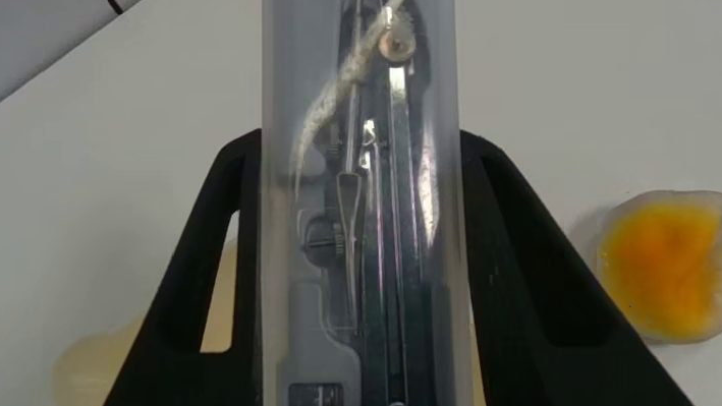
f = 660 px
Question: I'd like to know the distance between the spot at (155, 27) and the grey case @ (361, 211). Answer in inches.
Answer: Best guess: 12.1 in.

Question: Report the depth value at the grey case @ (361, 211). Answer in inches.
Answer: 4.5 in.

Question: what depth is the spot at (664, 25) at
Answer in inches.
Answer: Roughly 13.9 in.

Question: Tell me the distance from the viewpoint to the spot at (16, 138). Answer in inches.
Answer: Looks like 14.0 in.

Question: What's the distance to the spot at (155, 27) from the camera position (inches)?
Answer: About 14.7 in from the camera.

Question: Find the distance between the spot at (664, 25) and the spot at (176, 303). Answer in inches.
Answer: Approximately 13.3 in.

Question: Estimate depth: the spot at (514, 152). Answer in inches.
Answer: 13.2 in from the camera.

